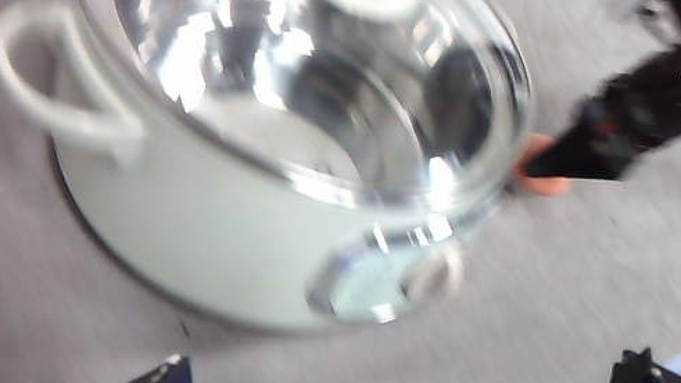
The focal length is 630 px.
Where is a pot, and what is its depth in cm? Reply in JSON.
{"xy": [286, 114], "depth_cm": 44.2}
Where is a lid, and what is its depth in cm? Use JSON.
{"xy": [316, 42], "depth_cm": 40.1}
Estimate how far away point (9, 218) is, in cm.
33.9
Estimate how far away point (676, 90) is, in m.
0.398
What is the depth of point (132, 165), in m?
0.274
